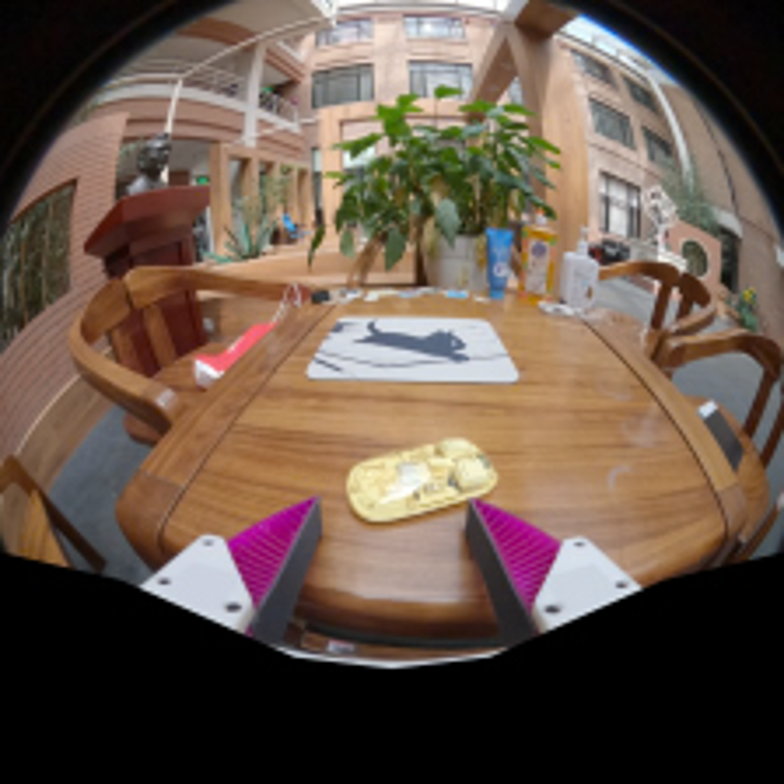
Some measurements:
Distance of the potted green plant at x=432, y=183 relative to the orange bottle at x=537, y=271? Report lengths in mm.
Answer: around 557 millimeters
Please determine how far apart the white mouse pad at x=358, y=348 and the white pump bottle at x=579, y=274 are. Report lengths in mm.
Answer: around 528 millimeters
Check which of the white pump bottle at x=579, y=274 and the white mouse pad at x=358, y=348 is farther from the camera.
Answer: the white pump bottle
